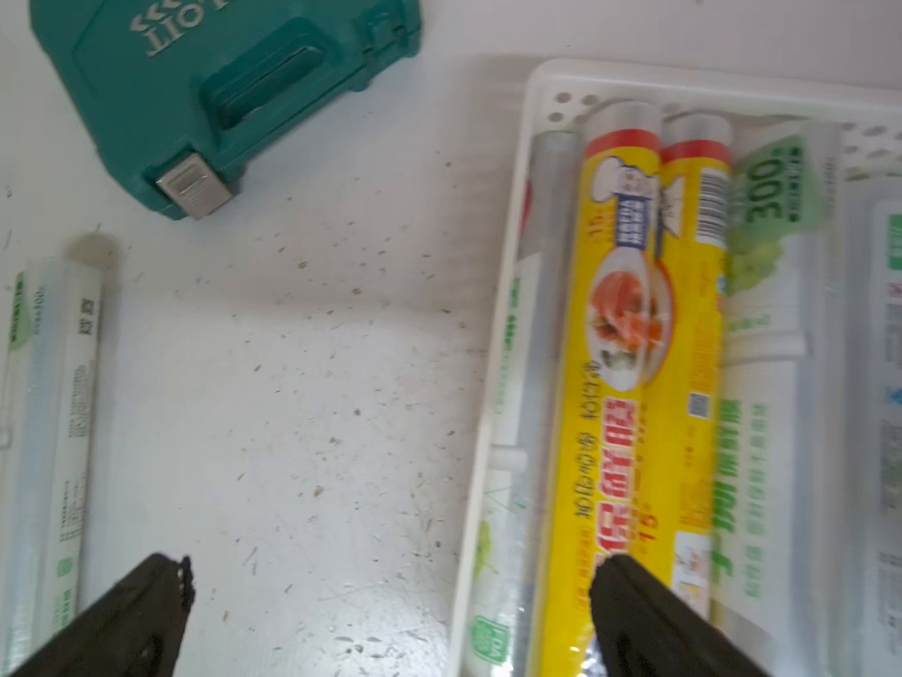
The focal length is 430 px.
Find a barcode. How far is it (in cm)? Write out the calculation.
Pixel: (714, 183)
Endpoints: (710, 244), (714, 169)
Size in the image = √((714 − 710)² + (244 − 169)²) = 75 px
Physical size ≈ 3.8 cm
Depth = focal length × physical size ÷ size in the image = 430 × 3.8 ÷ 75 = 21.8 cm
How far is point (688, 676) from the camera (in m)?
0.068
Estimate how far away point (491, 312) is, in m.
0.300
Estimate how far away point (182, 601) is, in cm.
9.9
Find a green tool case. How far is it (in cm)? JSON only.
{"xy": [201, 49], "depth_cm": 29.1}
